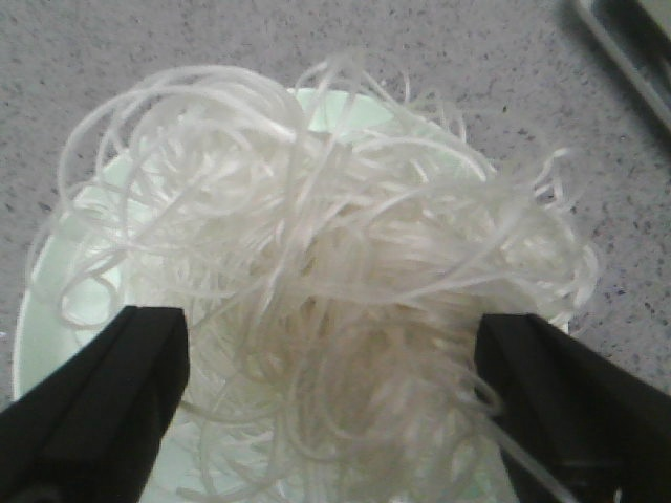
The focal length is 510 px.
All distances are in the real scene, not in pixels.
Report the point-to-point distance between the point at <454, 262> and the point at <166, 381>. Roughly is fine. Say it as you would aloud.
seven centimetres
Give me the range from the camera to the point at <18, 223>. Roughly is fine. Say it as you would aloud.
twenty-one centimetres
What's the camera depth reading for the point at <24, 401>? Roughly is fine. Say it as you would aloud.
eight centimetres
